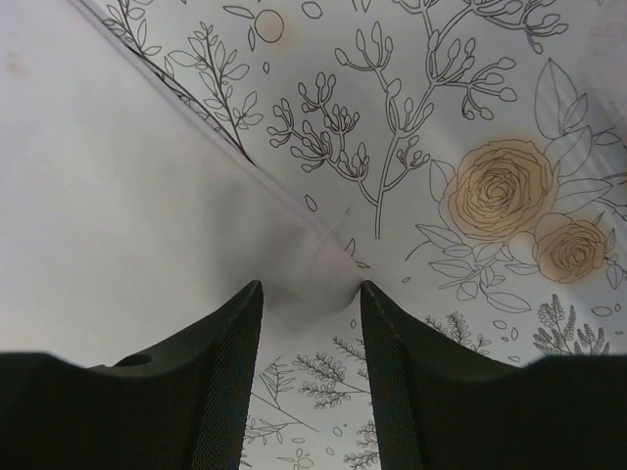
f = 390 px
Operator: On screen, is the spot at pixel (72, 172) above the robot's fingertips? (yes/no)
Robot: Yes
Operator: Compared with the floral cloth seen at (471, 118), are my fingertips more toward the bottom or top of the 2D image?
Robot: Bottom
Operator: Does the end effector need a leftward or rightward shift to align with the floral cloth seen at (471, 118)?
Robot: Right
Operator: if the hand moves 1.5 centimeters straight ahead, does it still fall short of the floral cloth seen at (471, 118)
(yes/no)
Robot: Yes
